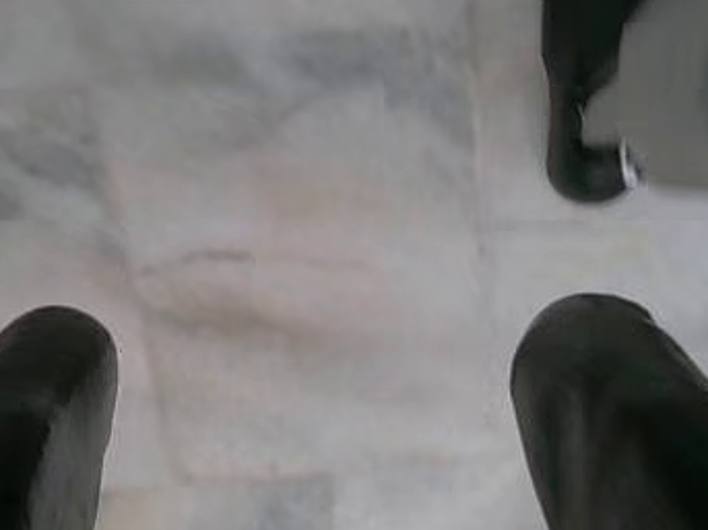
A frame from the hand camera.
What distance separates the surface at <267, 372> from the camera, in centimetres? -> Around 67.1 cm.
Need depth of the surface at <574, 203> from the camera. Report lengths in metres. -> Around 0.624 m.
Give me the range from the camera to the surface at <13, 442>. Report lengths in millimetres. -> Around 67 mm.
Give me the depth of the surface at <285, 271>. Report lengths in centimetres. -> Around 64.6 cm.
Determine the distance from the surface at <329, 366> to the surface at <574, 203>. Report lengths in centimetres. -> Around 22.5 cm.
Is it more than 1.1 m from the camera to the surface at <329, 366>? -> No.
